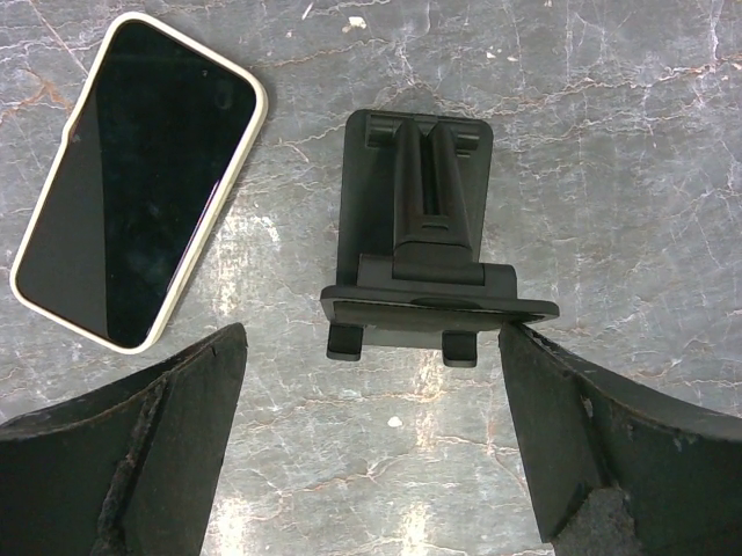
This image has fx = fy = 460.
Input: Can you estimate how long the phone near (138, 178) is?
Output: 5.9 inches.
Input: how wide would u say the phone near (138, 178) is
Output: 3.1 inches.
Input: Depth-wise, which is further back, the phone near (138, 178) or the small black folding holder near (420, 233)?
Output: The phone.
